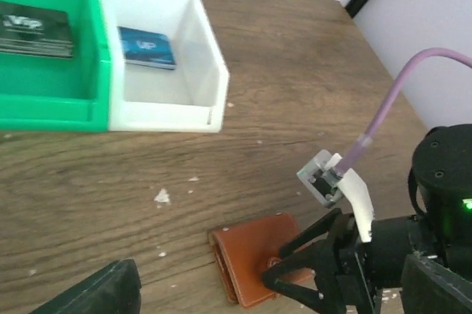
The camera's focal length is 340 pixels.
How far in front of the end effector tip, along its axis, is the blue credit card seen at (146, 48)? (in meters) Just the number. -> 0.372
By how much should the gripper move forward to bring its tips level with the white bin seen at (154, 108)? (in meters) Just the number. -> 0.255
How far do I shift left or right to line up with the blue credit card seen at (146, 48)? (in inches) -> left: 6.2
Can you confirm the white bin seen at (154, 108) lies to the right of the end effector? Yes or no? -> No
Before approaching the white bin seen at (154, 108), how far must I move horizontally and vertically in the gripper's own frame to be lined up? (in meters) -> left: 0.116, then down: 0.027
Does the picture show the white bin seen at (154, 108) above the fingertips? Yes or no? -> Yes
